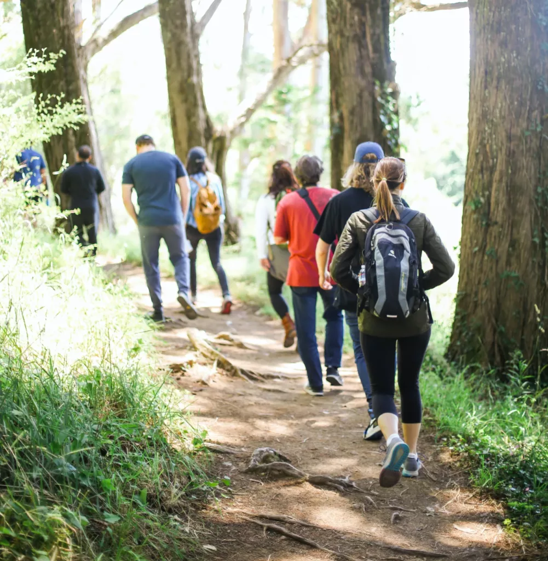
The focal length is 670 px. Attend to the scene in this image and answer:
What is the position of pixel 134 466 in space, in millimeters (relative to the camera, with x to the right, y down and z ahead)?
(-739, 984, 3541)

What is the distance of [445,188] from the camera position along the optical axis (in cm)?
3525

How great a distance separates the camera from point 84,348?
16.2ft

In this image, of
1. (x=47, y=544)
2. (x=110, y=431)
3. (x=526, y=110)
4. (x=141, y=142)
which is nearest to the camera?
(x=47, y=544)

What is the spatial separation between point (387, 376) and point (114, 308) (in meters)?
3.06

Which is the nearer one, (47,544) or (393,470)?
(47,544)

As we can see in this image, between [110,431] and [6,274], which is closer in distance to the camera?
[110,431]

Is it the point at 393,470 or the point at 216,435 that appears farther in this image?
the point at 216,435

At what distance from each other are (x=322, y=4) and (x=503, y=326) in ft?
62.1

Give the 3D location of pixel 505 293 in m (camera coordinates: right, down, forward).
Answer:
(2.14, 0.12, 6.19)

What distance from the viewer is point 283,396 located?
6.34 meters

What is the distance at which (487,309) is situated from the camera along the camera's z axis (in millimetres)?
6309

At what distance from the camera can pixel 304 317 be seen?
20.7 feet

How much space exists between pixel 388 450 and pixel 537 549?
35.9 inches

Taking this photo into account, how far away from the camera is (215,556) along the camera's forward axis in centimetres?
326

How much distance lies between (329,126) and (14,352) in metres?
6.13

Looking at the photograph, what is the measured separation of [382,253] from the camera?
3842 millimetres

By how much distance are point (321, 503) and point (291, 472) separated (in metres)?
0.34

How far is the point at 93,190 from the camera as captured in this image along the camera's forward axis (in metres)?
10.6

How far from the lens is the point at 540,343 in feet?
19.9

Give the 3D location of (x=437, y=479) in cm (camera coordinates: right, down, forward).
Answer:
(109, 133, 448)

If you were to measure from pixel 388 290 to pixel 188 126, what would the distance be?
1138 centimetres

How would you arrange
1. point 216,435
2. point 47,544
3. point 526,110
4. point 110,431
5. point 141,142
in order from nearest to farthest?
point 47,544 < point 110,431 < point 216,435 < point 526,110 < point 141,142
